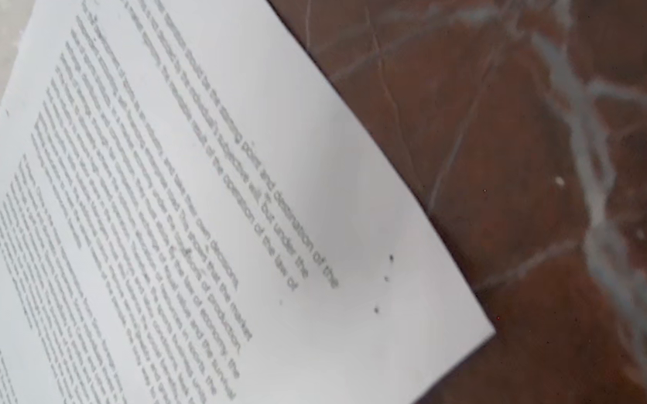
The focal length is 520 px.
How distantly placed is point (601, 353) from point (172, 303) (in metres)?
0.125

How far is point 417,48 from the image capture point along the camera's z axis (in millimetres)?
115

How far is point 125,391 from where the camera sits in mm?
183

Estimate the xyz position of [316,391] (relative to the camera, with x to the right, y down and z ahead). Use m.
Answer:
(-0.001, 0.045, 0.129)

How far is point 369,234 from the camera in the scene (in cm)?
12.0

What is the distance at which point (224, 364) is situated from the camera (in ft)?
0.496

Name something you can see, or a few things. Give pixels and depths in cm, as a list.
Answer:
- loose sheet [205,258]: 15.8 cm

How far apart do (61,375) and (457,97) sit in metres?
0.190

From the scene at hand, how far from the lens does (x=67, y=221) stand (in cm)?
21.1

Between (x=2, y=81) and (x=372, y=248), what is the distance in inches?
9.49

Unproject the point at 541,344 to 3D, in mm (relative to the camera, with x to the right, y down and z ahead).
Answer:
(41, 25, 95)

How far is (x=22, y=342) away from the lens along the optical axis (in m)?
0.238

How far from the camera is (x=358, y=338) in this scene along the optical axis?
4.77 inches

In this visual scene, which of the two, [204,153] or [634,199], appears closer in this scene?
[634,199]

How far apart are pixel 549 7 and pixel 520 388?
2.66 inches

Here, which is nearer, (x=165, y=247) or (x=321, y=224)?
(x=321, y=224)

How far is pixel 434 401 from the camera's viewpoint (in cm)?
10.9

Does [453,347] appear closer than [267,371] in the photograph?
Yes
